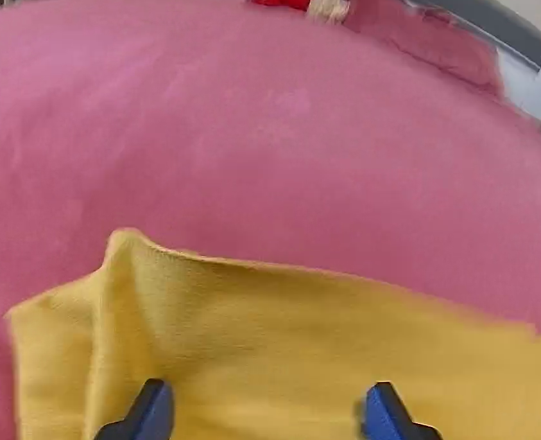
<question>Camera distance of the point at x=49, y=325? Give it in millimetres.</question>
<answer>124 mm, roughly.</answer>
<question>depth from camera for the point at x=478, y=3
Give it in millimetres.</question>
<answer>1390 mm from the camera.</answer>
<question>What's nearer the camera in this picture, the point at x=212, y=357 or the point at x=387, y=194?</question>
<answer>The point at x=212, y=357, I think.</answer>
<question>Which would the camera see as farther away: the point at x=174, y=421 or the point at x=4, y=133?</question>
<answer>I'd go with the point at x=4, y=133.</answer>
<question>Where along the depth axis is the point at x=115, y=355, counting from the camera? Give it in millimetres.</question>
<answer>The depth is 116 mm.</answer>
<question>Let me check the distance from the point at x=478, y=3 to the point at x=212, y=357. Give it in millimetres.</question>
<answer>Around 1854 mm.</answer>
